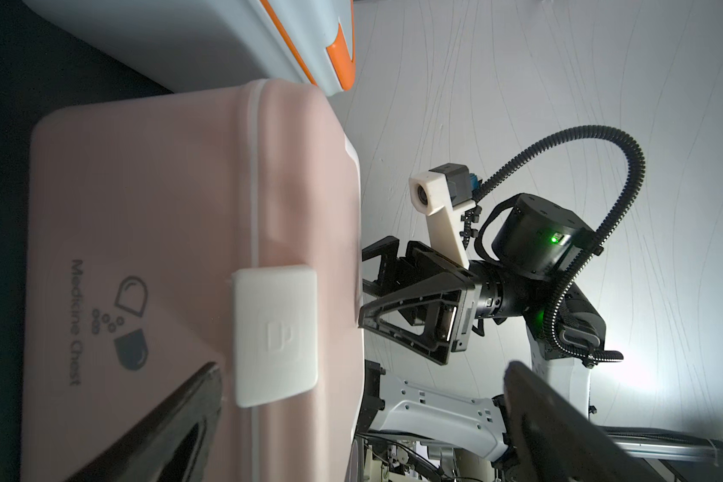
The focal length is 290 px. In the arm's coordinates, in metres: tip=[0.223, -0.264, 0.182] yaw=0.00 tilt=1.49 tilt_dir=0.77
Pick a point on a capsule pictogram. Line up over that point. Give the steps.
Capsule pictogram: pixel (131, 323)
Spot straight below the gripper: (241, 378)
Offset right in the picture ≈ 0.018 m (measured parallel to the ground, though from here the point appears left of the landing spot)
Offset up in the picture ≈ 0.016 m
Picture right, in the arm's axes = (cos(yaw), sin(yaw)) = (cos(0.00), sin(0.00)) = (1.000, 0.000)
Picture up, in the arm's axes = (-sin(yaw), cos(yaw)) = (0.000, 1.000)
Move = offset right × picture right + offset up × picture up = 0.018 × (1.000, 0.000) + 0.016 × (0.000, 1.000) = (0.018, 0.016) m
Goal = tip + move = (0.223, -0.264) + (0.018, 0.016) = (0.241, -0.248) m
Length of the move = √(0.018² + 0.016²) = 0.024 m
Lined up already (within 0.02 m)? 0.024 ≥ 0.02, so no
